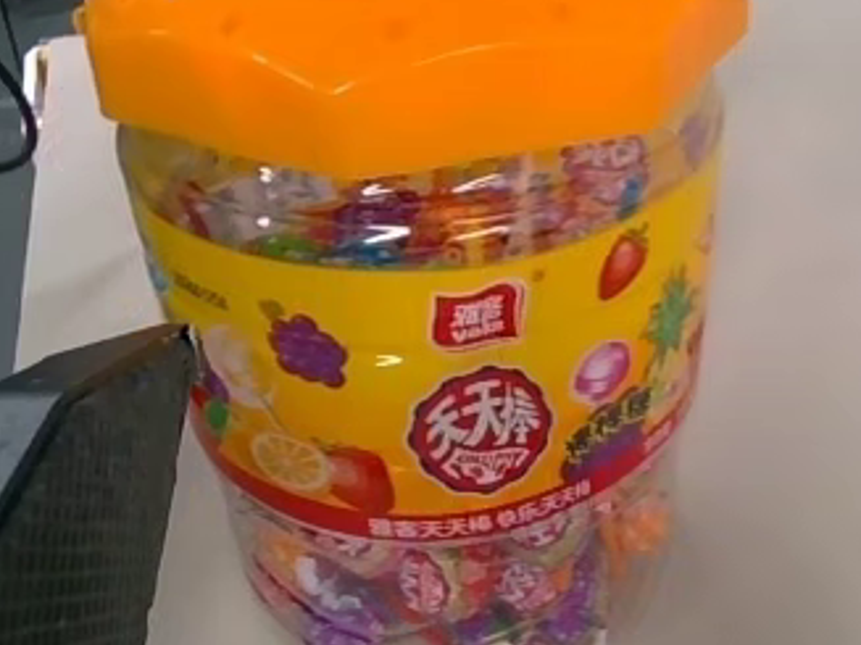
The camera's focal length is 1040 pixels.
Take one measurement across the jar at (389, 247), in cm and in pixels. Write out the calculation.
Real size ≈ 12.4 cm
Edges: (134, 213), (706, 290)
Size in pixels = sqrt((706 - 134)^2 + (290 - 213)^2) = 577 px
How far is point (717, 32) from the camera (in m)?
0.201
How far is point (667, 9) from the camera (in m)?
0.188
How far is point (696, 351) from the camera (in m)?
0.254
